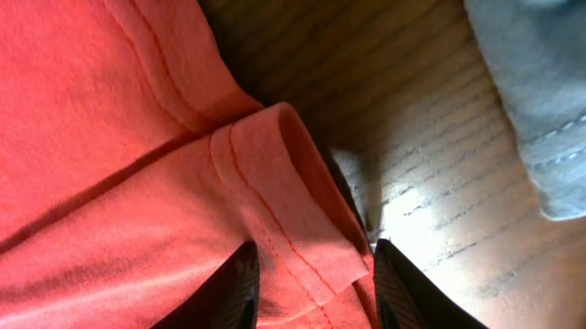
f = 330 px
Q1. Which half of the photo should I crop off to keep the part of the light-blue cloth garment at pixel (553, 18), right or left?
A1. left

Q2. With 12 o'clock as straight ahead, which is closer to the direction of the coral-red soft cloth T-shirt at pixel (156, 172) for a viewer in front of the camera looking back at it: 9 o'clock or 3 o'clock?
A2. 3 o'clock

